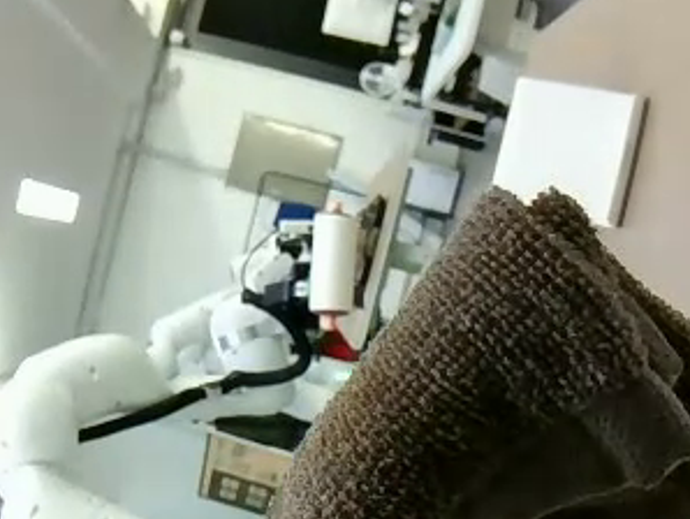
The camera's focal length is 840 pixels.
Estimate depth: the cloth at (536, 427). Give it in centimetres.
approx. 11 cm
Could you check which is nearer to the camera, the spot at pixel (204, 3) or the spot at pixel (406, 24)?
the spot at pixel (406, 24)
Of the two, the spot at pixel (617, 450) and the spot at pixel (244, 38), which one is farther back?
the spot at pixel (244, 38)
camera to the spot at pixel (79, 269) distance pls
Give it in centimetres.
approx. 539 cm
